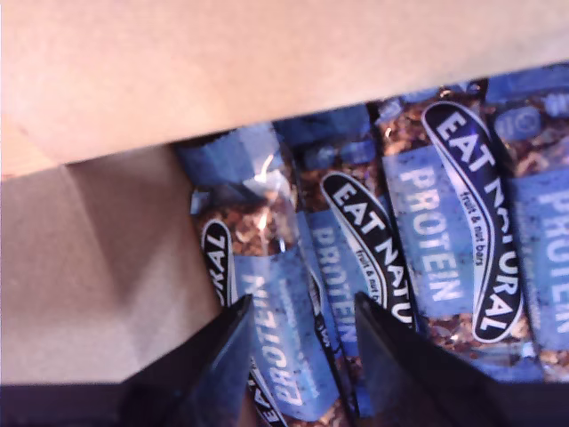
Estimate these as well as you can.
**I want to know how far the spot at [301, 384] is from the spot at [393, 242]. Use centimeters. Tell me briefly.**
About 6.3 centimeters apart.

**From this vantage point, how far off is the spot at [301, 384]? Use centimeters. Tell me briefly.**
14.7 centimeters.

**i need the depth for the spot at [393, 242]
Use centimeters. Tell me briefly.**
I'd say 15.4 centimeters.

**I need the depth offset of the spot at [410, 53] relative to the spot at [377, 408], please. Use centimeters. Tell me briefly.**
My estimate is -4.1 centimeters.

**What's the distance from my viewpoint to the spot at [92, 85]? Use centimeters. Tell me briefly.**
Roughly 8.3 centimeters.

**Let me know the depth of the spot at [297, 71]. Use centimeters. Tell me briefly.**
Somewhere near 7.3 centimeters.

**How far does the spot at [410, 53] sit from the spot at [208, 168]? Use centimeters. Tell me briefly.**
approx 8.6 centimeters

